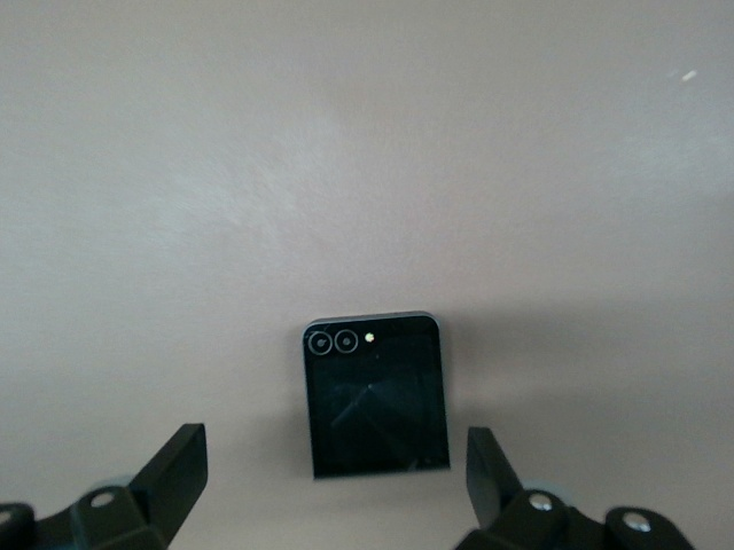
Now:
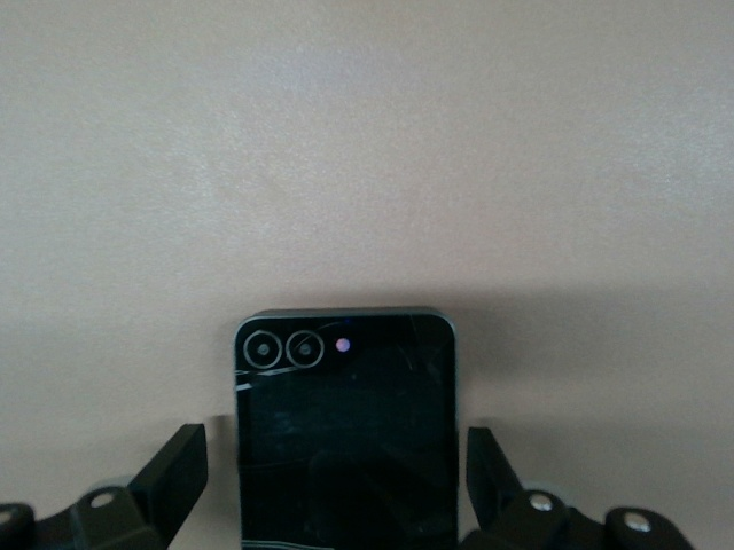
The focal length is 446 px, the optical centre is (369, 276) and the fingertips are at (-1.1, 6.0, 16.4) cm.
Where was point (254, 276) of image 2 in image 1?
[309, 298]
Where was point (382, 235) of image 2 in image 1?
[393, 265]
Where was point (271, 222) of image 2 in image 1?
[318, 263]
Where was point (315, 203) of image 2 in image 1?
[346, 247]
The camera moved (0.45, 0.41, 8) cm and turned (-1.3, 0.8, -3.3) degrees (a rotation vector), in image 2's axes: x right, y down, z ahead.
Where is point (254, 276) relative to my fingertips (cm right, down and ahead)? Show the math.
Match in image 1: (309, 298)
Lens distortion: small
Corrected for the turn = (309, 298) rotated by (1.3, -0.8, 3.3) degrees = (302, 284)
Shift in x = 302 - 254 = 48 px
Pixels from centre = 302 - 369 = -67 px
Depth = (focal length · move right - pixels from centre · move ahead) / shift = (446 · 0.45 - (-67) · 8) / 48 = (200.7 - (-536)) / 48 = 736.7 / 48 = 15.3 cm
Right of the camera = (x - centre x) · depth / focal length = (254 - 369) · 15.3 / 446 = -3.9 cm
Down from the camera = (y - centre y) · depth / focal length = (276 - 276) · 15.3 / 446 = 0.0 cm
From the fingertips = (right, down, depth) - fingertips = (-3.9, 0.0, 15.3) - (-1.1, 6.0, 16.4) = (-2.8, -6.0, -1.1) cm
Is that point where the fingertips would close? no
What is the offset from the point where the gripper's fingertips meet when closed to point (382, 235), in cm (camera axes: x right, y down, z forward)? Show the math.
Match in image 1: (393, 265)
Lens distortion: small
Corrected for the turn = (393, 265) rotated by (1.3, -0.8, 3.3) degrees = (388, 256)
Shift in y = 256 - 235 = 21 px
Pixels from centre = 256 - 276 = -20 px
Depth = (focal length · move down - pixels from centre · move ahead) / shift = (446 · 0.41 - (-20) · 8) / 21 = (182.86 - (-160)) / 21 = 342.86 / 21 = 16.3 cm
Right of the camera = (x - centre x) · depth / focal length = (382 - 369) · 16.3 / 446 = 0.5 cm
Down from the camera = (y - centre y) · depth / focal length = (235 - 276) · 16.3 / 446 = -1.5 cm
From the fingertips = (right, down, depth) - fingertips = (0.5, -1.5, 16.3) - (-1.1, 6.0, 16.4) = (1.6, -7.5, -0.1) cm
Is that point where the fingertips would close? no
